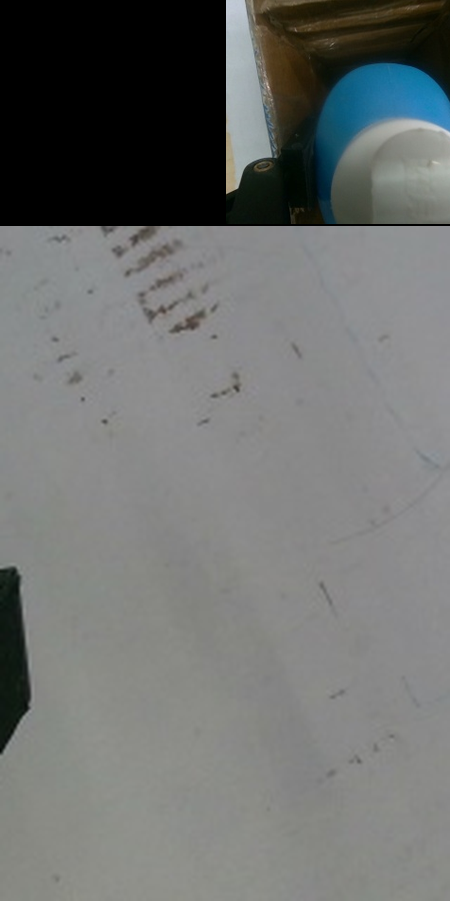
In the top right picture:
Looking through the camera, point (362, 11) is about 0.11 m away.
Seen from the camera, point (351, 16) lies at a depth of 0.12 m.
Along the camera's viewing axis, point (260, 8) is 0.10 m out.
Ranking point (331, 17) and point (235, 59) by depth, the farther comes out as point (235, 59).
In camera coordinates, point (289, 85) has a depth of 0.11 m.
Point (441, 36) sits 0.12 m from the camera.
